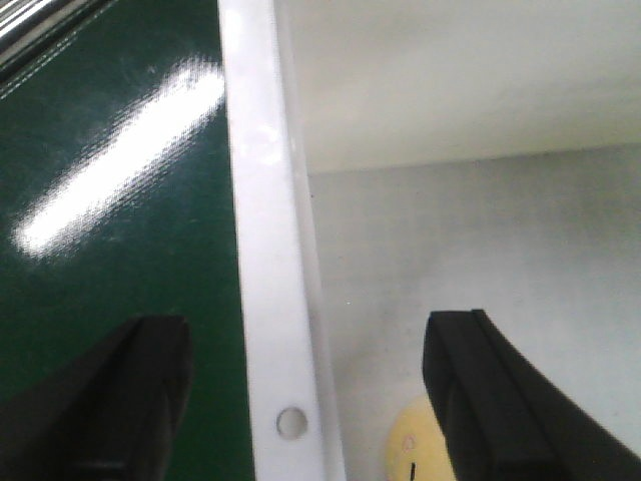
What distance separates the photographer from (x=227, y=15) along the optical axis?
13.3cm

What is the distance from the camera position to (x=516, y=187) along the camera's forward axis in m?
0.355

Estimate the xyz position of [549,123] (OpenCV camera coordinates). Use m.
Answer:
(0.151, -0.062, 0.307)

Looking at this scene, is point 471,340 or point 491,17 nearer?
point 471,340

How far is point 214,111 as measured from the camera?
0.366 meters

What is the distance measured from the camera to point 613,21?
208 millimetres

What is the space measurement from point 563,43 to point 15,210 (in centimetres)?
33.9

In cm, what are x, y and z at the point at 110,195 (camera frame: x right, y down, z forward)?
(-13.4, -2.0, 34.5)

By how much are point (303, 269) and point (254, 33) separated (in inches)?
2.52

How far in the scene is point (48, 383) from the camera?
0.083 meters

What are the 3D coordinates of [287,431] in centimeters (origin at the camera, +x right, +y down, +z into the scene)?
(-0.4, 4.4, 10.6)

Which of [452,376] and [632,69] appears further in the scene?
[632,69]

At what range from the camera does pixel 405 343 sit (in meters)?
0.324

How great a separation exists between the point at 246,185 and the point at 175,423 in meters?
0.054

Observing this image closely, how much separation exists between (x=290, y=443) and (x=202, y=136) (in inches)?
11.31

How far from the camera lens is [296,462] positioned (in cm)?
10.4

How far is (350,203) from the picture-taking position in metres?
0.344

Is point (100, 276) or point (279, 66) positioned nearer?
point (279, 66)

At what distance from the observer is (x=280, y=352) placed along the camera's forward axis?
0.110 m

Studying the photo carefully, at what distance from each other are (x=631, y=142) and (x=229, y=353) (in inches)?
12.75

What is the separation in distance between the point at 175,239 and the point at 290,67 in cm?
21.8

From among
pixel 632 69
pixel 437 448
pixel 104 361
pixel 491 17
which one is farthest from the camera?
pixel 437 448

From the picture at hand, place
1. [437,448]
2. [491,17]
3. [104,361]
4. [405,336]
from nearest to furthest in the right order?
[104,361]
[491,17]
[437,448]
[405,336]
